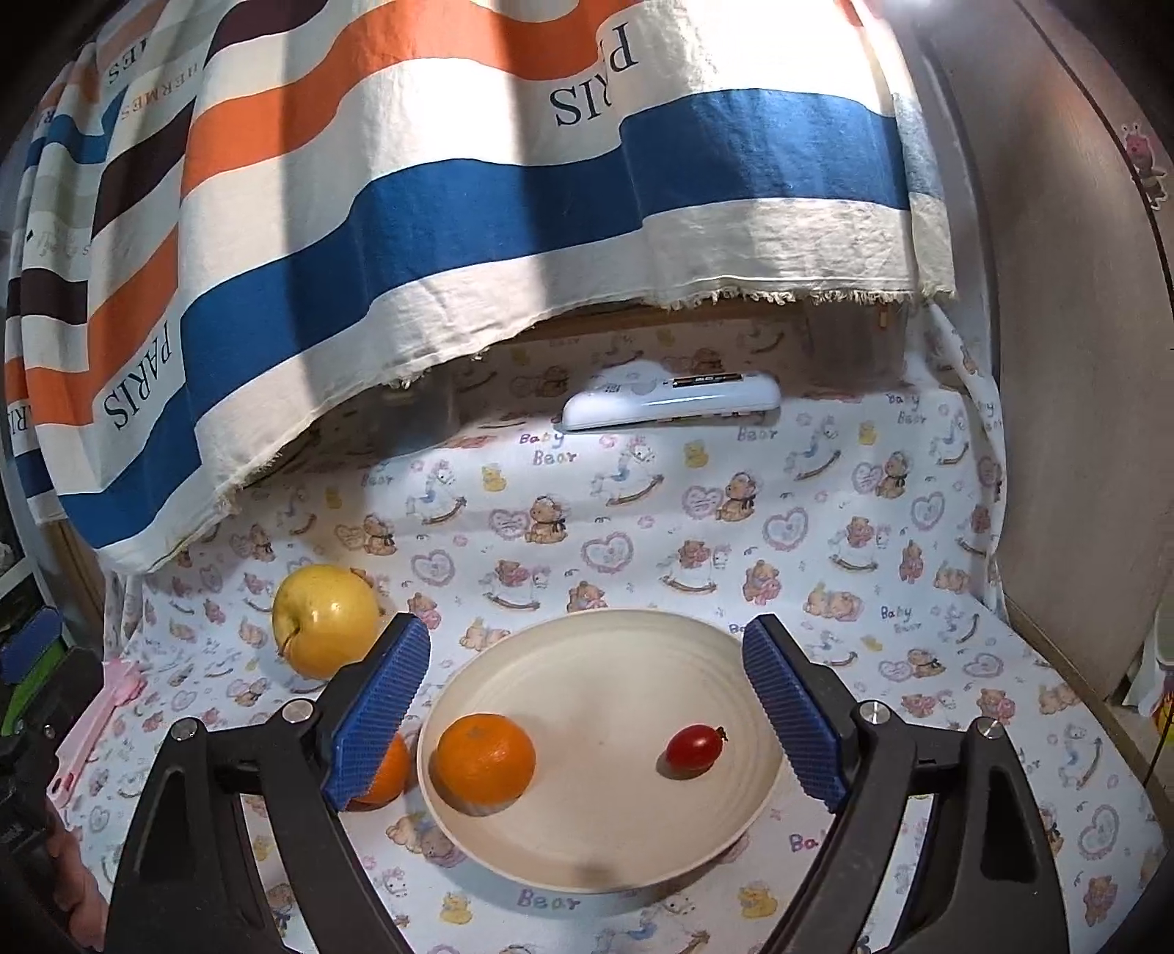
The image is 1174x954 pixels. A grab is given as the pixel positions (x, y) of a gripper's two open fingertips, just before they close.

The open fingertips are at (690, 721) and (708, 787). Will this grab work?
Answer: Yes

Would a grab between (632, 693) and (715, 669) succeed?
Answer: No

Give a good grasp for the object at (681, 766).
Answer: [[692, 721], [707, 787]]

